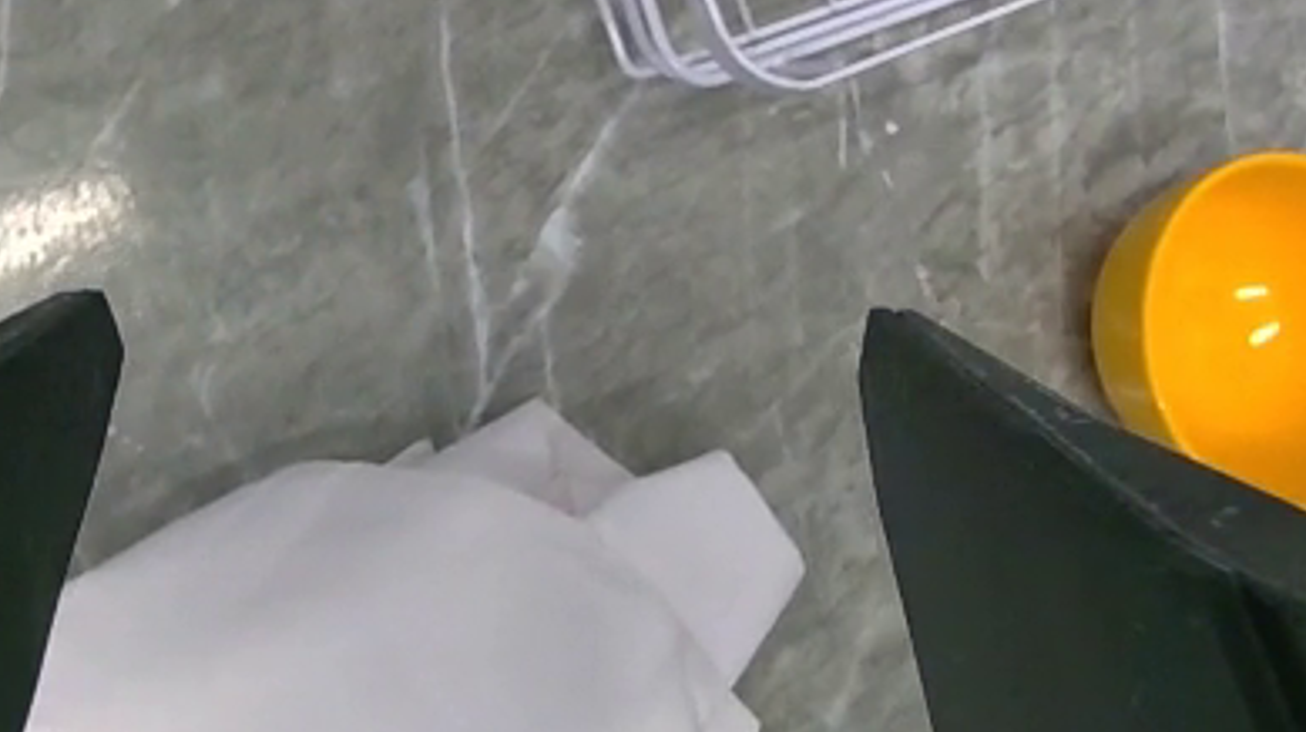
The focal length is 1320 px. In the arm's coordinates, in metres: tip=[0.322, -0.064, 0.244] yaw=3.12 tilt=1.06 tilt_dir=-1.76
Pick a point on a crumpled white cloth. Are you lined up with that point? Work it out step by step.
Crumpled white cloth: pixel (441, 706)
Going straight down, the gripper lands at: (289, 362)
Offset right in the image ≈ 0.037 m
Offset up in the image ≈ -0.084 m
Image right, in the arm's axes = (cos(yaw), sin(yaw)) = (cos(3.12), sin(3.12)) = (-1.000, 0.022)
Image up, in the arm's axes = (-sin(yaw), cos(yaw)) = (-0.022, -1.000)
Move = offset right × image right + offset up × image up = 0.037 × (-1.000, 0.022) + (-0.084) × (-0.022, -1.000) = (-0.035, 0.085) m
Goal = tip + move = (0.322, -0.064) + (-0.035, 0.085) = (0.287, 0.021) m
Length of the move = √((-0.035)² + 0.085²) = 0.092 m
Lined up (within 0.02 m)? 0.092 ≥ 0.02, so no
